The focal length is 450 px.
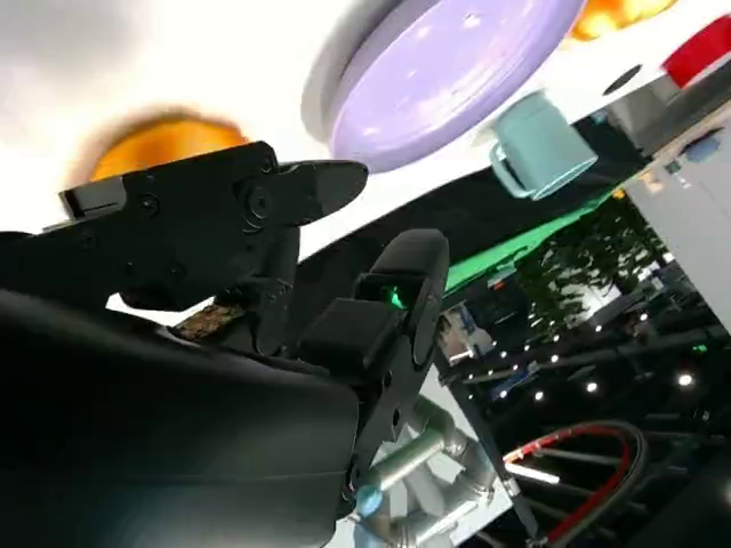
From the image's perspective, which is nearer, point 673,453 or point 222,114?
point 222,114

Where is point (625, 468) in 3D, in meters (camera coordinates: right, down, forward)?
(1.701, 1.252, 2.906)

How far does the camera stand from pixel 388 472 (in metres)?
1.290

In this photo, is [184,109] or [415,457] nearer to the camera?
[184,109]

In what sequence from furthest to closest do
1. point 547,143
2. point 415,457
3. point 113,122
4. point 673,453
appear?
point 673,453
point 415,457
point 547,143
point 113,122

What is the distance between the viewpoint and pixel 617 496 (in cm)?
278.2

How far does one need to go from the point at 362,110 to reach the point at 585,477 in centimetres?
396.4

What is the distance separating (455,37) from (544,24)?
8.0 cm

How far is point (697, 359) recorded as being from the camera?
3779 millimetres

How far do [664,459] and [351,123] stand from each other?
357.5 cm

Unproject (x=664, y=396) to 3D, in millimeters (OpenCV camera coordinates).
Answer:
(2615, 1041, 3886)

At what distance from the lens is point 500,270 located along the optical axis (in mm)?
1476

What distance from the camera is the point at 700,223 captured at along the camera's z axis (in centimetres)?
227.7

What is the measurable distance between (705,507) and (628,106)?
2176 millimetres

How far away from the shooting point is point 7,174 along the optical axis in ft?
0.646

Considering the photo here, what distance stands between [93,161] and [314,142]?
0.146m

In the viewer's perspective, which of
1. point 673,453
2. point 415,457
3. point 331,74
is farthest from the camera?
point 673,453

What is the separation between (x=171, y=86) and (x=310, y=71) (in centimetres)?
7.6

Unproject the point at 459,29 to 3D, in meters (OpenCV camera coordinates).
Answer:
(0.059, -0.157, 0.279)

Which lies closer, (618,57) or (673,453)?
(618,57)

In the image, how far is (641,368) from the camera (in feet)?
13.264

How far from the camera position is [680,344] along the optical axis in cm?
389.8

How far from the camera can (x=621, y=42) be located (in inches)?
18.95
